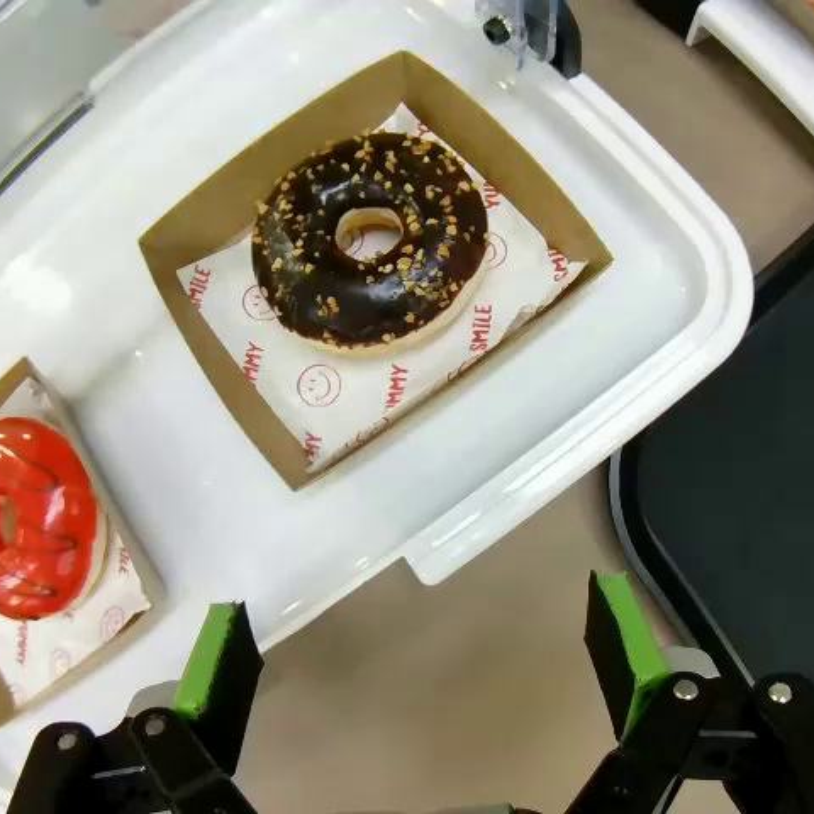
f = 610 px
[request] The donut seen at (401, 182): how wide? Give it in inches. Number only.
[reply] 3.5
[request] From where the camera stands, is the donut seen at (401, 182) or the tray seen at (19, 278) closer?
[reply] donut
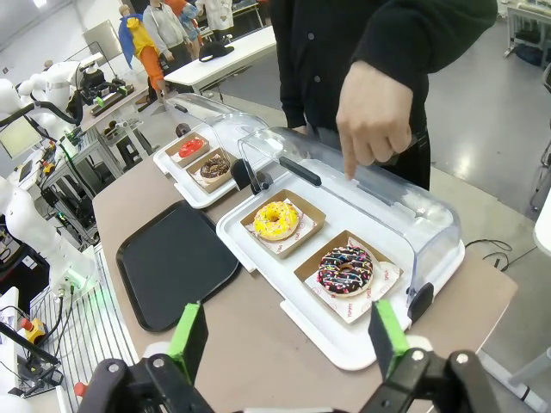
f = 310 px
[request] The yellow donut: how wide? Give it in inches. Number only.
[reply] 3.4
